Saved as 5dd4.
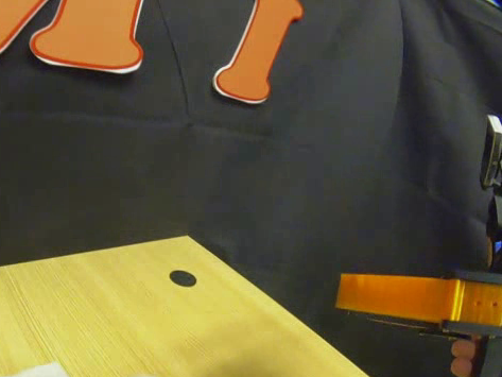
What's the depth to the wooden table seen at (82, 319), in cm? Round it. 42
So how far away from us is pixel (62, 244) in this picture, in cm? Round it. 51
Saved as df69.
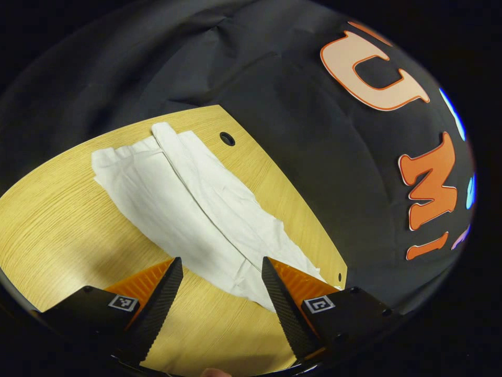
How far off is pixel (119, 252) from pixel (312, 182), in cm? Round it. 60
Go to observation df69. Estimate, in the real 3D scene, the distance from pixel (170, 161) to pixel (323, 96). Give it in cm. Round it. 47
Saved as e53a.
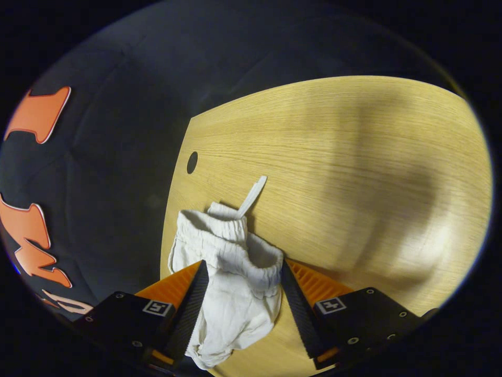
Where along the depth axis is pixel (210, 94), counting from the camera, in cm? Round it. 43
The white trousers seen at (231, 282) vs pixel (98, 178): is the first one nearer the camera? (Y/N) Y
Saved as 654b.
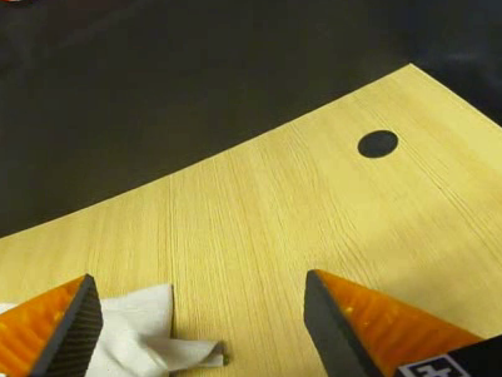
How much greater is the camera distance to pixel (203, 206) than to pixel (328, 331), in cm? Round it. 45
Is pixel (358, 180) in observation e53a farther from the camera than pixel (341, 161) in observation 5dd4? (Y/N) N
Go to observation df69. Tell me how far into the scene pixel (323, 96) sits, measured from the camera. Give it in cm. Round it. 39
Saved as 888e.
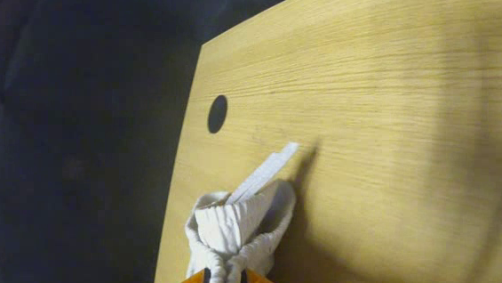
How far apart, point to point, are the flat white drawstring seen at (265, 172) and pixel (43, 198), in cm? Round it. 41
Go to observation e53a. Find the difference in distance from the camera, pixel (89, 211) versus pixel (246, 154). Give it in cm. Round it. 11
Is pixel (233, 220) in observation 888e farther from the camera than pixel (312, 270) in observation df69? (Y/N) N
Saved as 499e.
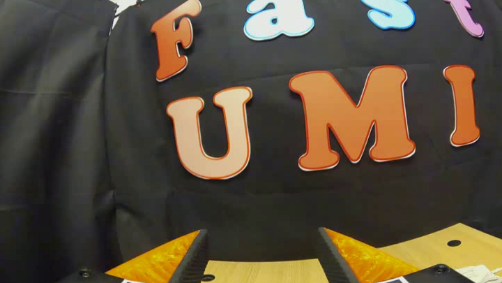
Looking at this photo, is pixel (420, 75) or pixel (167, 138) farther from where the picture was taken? pixel (167, 138)
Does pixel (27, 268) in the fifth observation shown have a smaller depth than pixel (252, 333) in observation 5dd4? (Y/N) Y
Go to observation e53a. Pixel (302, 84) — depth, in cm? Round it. 15
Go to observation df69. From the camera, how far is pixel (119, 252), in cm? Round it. 14
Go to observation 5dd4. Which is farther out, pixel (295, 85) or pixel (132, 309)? pixel (295, 85)
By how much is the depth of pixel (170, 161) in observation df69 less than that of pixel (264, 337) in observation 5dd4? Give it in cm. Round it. 27
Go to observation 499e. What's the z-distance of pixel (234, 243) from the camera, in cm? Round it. 71
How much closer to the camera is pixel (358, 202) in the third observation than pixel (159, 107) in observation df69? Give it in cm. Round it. 31
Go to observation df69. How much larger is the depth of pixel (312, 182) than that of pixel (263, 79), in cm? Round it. 16
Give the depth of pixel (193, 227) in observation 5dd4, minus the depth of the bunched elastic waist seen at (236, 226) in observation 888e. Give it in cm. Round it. 59
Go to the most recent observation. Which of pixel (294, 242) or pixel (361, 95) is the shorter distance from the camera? pixel (361, 95)
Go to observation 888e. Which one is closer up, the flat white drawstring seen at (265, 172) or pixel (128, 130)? flat white drawstring seen at (265, 172)
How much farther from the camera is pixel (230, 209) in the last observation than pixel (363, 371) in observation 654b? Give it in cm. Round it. 61
